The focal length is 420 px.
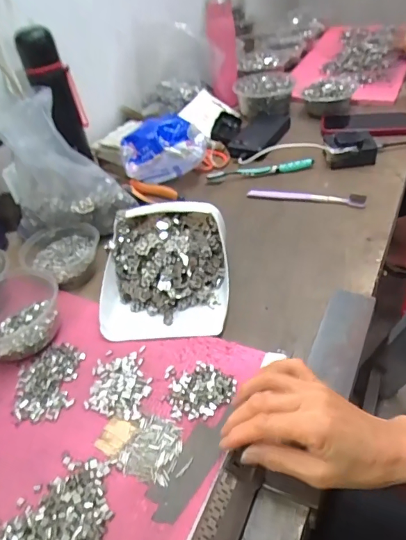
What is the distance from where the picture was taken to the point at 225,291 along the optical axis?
1.683 feet

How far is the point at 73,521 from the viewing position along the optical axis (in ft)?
1.119

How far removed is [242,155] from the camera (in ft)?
2.549

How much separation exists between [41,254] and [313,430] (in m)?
0.454

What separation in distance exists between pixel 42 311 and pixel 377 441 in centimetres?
38.7

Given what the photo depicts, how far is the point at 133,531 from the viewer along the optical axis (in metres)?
0.339

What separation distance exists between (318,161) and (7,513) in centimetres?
65.6

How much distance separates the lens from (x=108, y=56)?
3.153 feet

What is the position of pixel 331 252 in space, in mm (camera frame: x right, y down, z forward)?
(176, -24, 577)

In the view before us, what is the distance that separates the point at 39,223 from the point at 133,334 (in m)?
0.241

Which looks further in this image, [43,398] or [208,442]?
[43,398]

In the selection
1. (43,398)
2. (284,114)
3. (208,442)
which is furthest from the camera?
(284,114)

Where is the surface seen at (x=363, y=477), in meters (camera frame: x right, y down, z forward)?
(0.117, 0.151, 0.307)

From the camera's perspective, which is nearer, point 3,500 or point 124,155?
point 3,500

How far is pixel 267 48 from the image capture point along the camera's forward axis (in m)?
1.063

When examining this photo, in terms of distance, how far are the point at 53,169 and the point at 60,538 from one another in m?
0.421

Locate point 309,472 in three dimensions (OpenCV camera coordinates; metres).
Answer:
(0.079, 0.151, 0.315)

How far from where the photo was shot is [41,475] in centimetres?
38.2

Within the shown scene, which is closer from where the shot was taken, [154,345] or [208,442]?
[208,442]

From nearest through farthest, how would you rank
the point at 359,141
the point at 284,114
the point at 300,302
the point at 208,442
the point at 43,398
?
the point at 208,442
the point at 43,398
the point at 300,302
the point at 359,141
the point at 284,114

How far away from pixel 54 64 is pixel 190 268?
447mm

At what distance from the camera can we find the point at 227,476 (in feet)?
1.139

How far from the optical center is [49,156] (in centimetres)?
56.5
